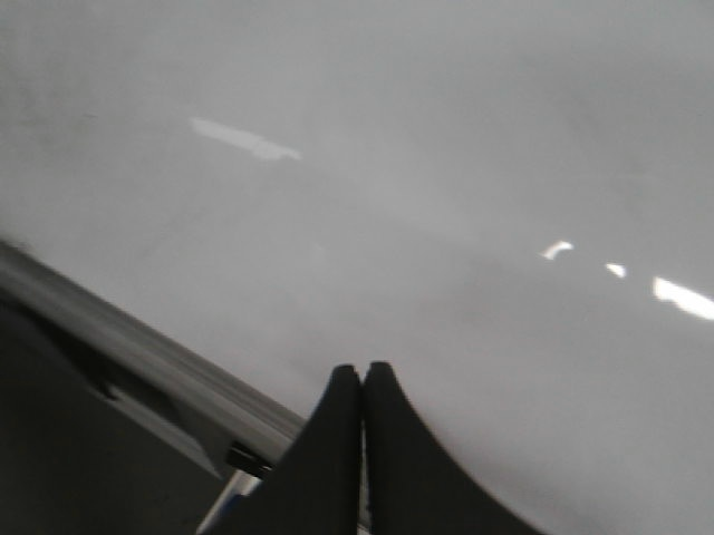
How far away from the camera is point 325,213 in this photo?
0.224 metres

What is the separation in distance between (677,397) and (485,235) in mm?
81

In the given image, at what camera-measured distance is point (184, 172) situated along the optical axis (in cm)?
24.4

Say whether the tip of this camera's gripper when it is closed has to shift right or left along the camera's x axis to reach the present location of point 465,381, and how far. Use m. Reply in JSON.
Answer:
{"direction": "right", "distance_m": 0.034}

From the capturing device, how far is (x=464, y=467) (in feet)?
0.570

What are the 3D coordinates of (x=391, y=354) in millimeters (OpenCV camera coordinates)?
(10, 35, 193)

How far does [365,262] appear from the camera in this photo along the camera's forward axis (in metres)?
0.212

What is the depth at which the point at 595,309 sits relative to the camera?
0.190 meters

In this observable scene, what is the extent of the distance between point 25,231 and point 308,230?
12.5cm

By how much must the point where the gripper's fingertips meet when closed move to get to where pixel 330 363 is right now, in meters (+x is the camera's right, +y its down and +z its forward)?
(-0.012, 0.007, 0.079)

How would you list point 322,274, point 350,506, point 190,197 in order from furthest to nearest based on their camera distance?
point 190,197, point 322,274, point 350,506

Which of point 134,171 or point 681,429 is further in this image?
point 134,171

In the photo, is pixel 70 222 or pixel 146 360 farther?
pixel 70 222

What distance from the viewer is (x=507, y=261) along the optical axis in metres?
0.202

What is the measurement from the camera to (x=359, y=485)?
0.078 meters

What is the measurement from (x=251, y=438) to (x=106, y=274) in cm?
9.2

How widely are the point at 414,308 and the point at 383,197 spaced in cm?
4.9

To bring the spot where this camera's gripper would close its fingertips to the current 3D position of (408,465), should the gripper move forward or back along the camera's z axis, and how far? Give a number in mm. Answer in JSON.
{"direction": "back", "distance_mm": 42}

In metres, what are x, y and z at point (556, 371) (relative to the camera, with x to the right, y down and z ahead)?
(0.065, 0.039, 0.183)

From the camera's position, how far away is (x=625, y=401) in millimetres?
177

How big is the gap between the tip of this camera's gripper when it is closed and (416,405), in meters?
0.068

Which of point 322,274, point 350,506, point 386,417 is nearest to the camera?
point 350,506

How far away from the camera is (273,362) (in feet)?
0.663

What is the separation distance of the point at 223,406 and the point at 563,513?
12.1 cm

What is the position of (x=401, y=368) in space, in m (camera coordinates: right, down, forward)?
(0.014, 0.039, 0.189)

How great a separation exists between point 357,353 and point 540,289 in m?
0.069
